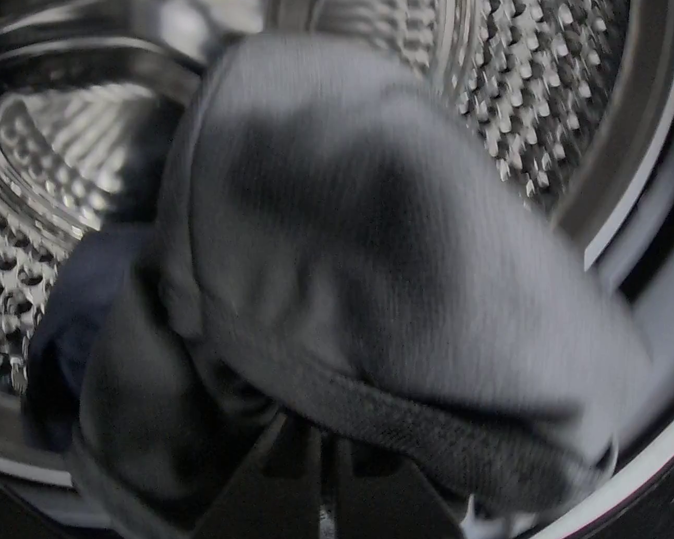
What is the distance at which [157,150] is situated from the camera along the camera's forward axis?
0.189 metres

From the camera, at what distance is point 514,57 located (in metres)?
0.175

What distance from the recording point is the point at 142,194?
8.51 inches

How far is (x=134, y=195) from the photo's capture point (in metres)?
0.212

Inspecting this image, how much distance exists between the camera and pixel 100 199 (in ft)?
0.639

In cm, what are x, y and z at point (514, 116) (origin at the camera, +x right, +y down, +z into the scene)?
(16.7, -13.4, 19.8)

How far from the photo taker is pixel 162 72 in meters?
0.135

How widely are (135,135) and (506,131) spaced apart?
13.10 inches

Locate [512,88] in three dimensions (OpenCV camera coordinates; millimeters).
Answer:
(166, -159, 189)

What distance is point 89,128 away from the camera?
0.147 metres

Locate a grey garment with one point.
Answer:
(363, 250)

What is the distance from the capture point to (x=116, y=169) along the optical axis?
0.185 meters

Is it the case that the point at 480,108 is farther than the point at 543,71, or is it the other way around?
the point at 480,108

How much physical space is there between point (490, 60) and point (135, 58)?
31.0cm

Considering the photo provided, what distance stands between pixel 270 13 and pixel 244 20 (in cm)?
1.9

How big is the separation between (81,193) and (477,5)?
1.414 feet
